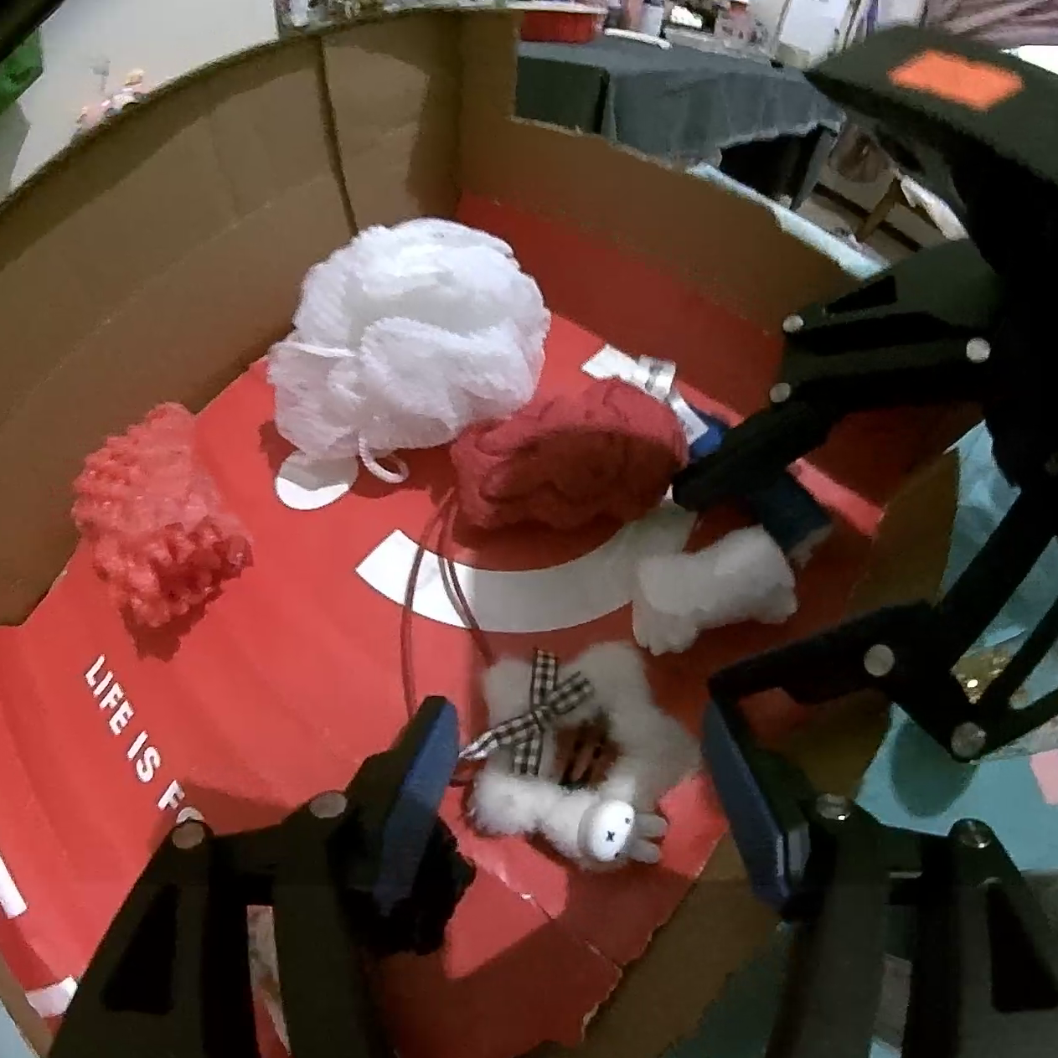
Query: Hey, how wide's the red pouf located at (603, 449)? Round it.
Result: Edge to edge, the red pouf located at (603, 449) spans 4 cm.
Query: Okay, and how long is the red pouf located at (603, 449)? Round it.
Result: The span of the red pouf located at (603, 449) along its longest direction is 7 cm.
